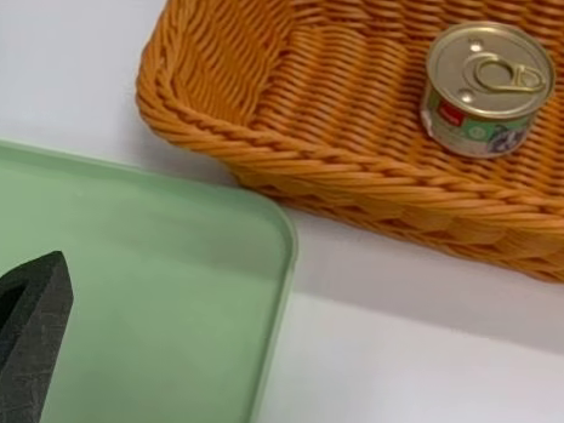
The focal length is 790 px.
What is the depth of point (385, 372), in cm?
37.5
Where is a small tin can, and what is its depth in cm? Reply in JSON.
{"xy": [490, 64], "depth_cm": 41.0}
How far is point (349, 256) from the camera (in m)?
0.41
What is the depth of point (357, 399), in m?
0.37
